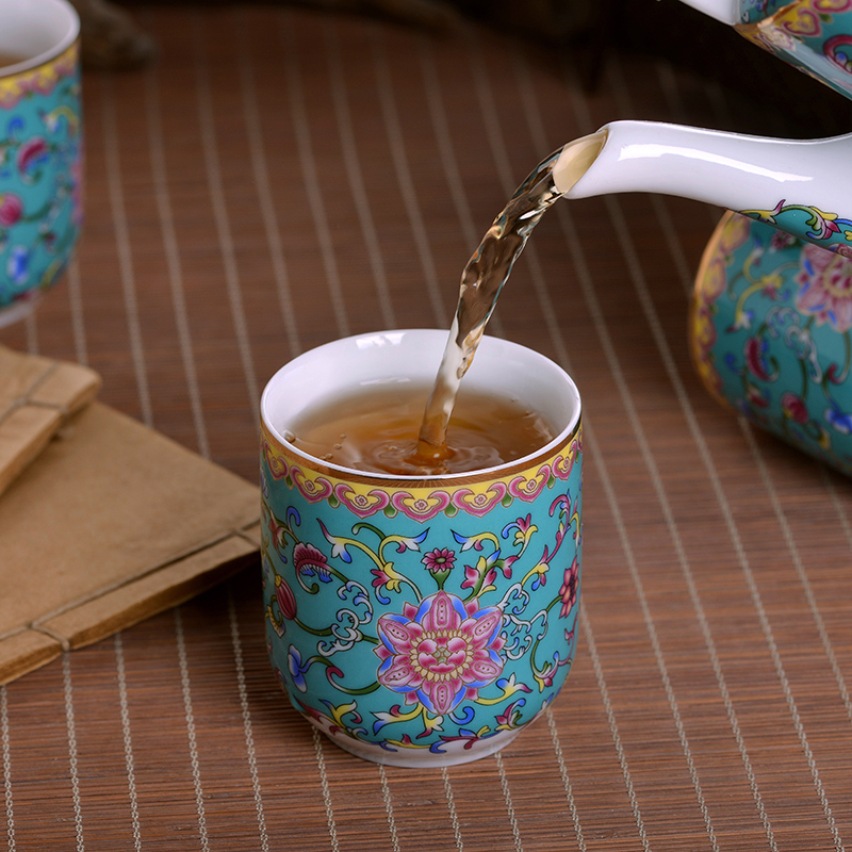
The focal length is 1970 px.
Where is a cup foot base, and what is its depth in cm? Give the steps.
Position in the image: (422, 753)
Opposite edges: (309, 719), (507, 744)
Apparent size = sqrt((507 - 309)^2 + (744 - 719)^2) = 200 px
Actual size: about 4.5 cm
Depth = focal length * actual size / apparent size = 1970 * 4.5 / 200 = 44.3 cm
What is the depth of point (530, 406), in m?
0.45
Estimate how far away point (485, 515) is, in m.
0.41
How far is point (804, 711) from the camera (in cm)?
46.5
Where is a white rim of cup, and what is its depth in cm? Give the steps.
Position in the image: (432, 478)
Opposite edges: (263, 424), (579, 427)
Apparent size = sqrt((579 - 263)^2 + (427 - 424)^2) = 316 px
Actual size: about 6.5 cm
Depth = focal length * actual size / apparent size = 1970 * 6.5 / 316 = 40.5 cm
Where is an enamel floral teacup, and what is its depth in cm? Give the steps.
Position in the image: (421, 566)
Opposite edges: (414, 332), (427, 764)
Apparent size = sqrt((427 - 414)^2 + (764 - 332)^2) = 432 px
Actual size: about 9.2 cm
Depth = focal length * actual size / apparent size = 1970 * 9.2 / 432 = 42.0 cm
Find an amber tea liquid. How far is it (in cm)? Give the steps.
Position in the image: (398, 424)
Opposite edges: (290, 430), (552, 432)
Apparent size = sqrt((552 - 290)^2 + (432 - 430)^2) = 262 px
Actual size: about 6.0 cm
Depth = focal length * actual size / apparent size = 1970 * 6.0 / 262 = 45.1 cm
